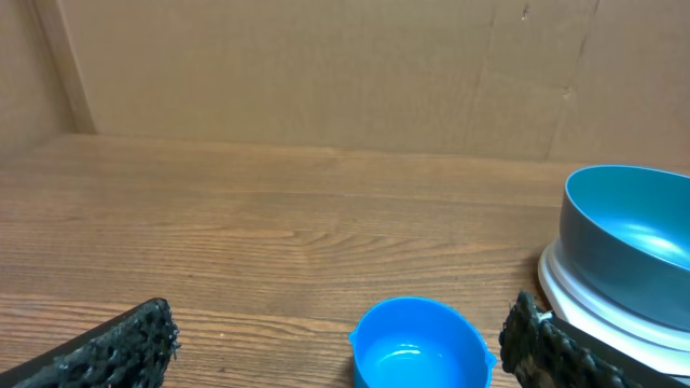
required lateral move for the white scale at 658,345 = Right.
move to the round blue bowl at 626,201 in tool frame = 0.28 m to the right; 0.08 m down; 0.24 m forward.
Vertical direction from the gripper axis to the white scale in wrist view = Down.
